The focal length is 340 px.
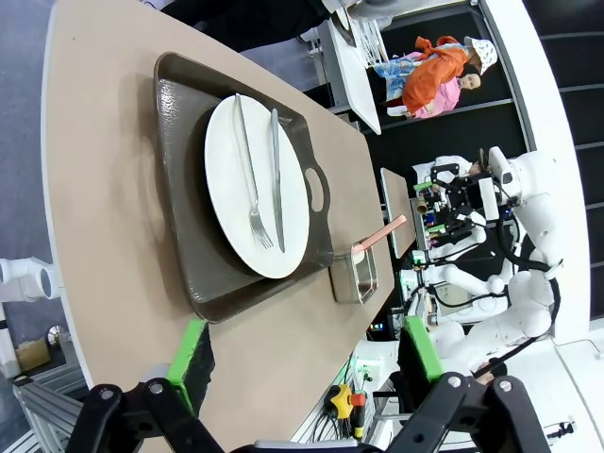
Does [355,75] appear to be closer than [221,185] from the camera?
No

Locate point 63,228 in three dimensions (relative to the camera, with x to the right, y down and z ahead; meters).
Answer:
(-0.180, -0.002, 0.217)

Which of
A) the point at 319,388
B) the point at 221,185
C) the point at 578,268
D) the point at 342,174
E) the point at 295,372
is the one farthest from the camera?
the point at 578,268

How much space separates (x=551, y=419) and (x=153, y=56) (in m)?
3.821

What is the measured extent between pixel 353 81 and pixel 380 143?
10.193 ft

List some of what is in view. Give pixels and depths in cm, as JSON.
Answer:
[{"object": "tray", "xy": [175, 142], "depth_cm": 34.1}, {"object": "fork", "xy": [258, 223], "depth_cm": 44.6}, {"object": "plate", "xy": [222, 189], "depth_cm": 38.2}]

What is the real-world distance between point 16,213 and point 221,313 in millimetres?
1050

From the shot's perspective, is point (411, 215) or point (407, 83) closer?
point (407, 83)

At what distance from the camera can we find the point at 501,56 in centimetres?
335.0

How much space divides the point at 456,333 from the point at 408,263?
4.933 ft

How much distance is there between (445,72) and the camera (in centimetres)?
185.4

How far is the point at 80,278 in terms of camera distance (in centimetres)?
22.5

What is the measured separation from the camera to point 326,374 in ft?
1.944

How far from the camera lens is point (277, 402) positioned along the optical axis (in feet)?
1.431

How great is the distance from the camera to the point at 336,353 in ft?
2.134

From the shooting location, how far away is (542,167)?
0.579 metres

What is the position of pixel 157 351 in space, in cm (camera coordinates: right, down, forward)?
(-13.1, 10.9, 28.1)

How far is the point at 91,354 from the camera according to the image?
219 millimetres
